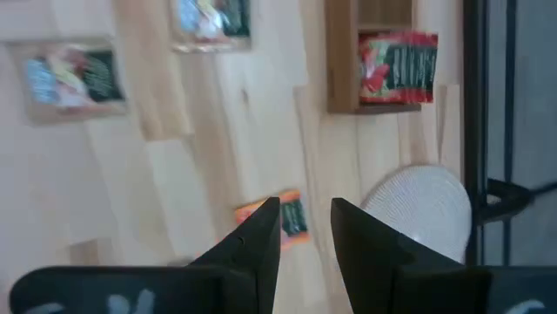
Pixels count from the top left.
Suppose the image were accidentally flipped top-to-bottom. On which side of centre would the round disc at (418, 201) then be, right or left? right
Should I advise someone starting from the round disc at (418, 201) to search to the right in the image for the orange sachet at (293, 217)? no
